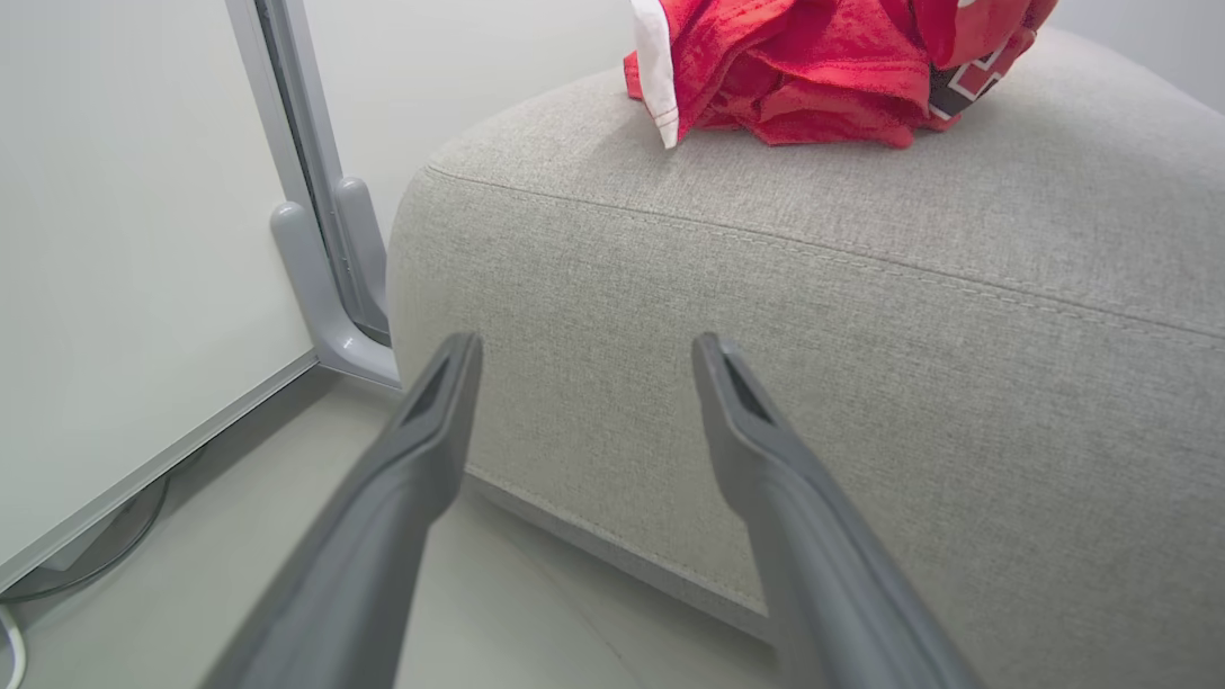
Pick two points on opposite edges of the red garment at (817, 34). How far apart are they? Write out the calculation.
Physical span ≈ 17.4 cm
Edges: (636, 34), (1034, 34)
Span in pixels = 1034 - 636 = 398 px
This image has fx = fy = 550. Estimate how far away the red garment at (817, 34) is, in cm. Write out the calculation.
Distance = focal length × physical span / span in pixels = 550 × 17.4 / 398 = 24.0 cm
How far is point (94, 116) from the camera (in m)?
0.381
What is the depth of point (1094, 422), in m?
0.195
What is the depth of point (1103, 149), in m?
0.258
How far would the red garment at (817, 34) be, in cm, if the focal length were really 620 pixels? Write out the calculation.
Distance = focal length × physical span / span in pixels = 620 × 17.4 / 398 = 27.1 cm
